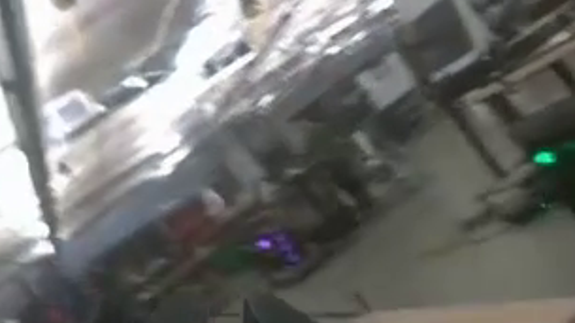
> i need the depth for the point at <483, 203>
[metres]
About 4.134 metres.
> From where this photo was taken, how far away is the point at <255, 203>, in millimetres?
4415 millimetres or so.
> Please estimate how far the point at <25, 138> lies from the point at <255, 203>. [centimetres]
approx 165.6 centimetres
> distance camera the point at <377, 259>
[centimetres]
The camera is 456.8 centimetres from the point at <377, 259>.
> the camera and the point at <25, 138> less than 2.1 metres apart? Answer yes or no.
No.
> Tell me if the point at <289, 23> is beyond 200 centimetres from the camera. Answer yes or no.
Yes.
